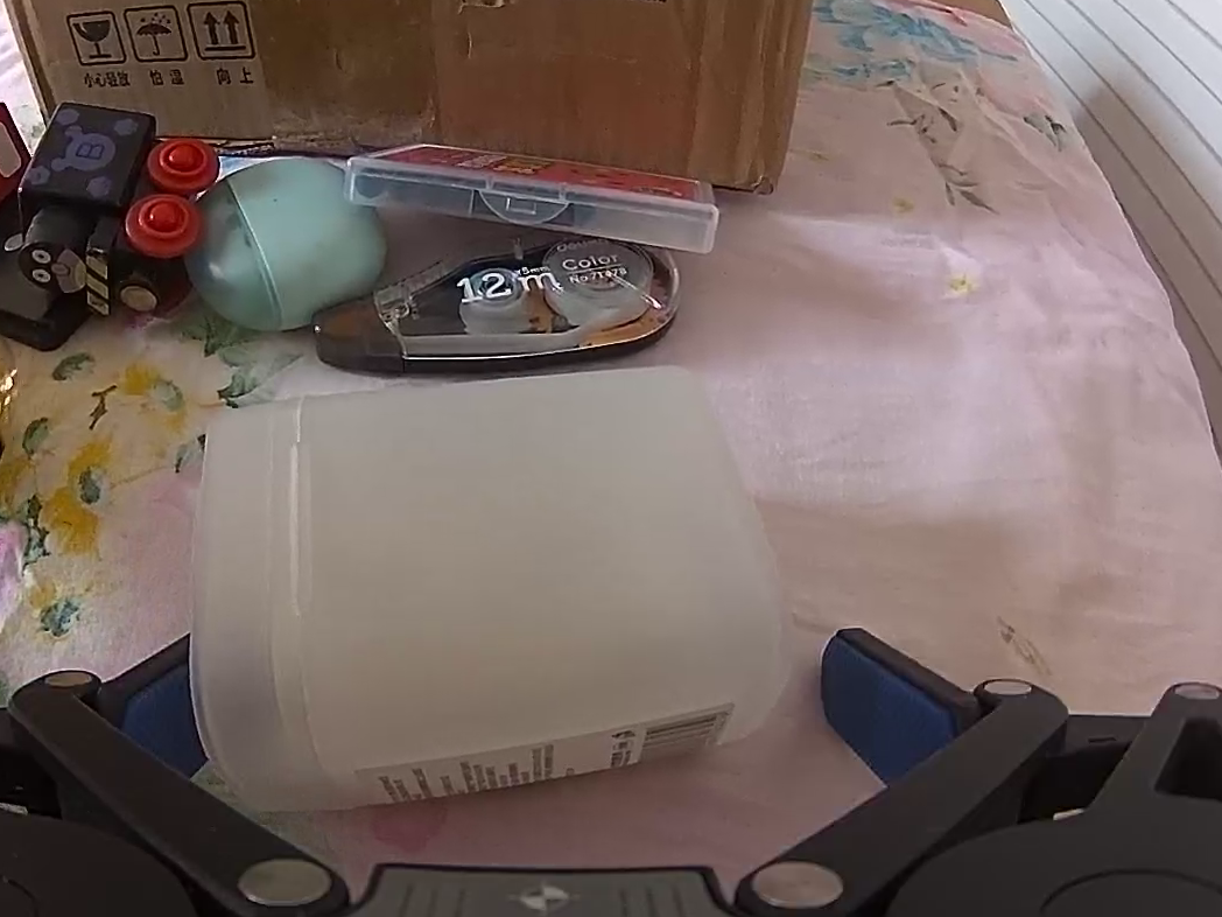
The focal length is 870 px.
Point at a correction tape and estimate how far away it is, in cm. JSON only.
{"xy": [515, 314], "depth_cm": 19.8}
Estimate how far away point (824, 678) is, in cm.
13.5
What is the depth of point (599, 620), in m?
0.116
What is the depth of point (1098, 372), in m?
0.195
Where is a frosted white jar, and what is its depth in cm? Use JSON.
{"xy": [480, 576], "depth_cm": 11.8}
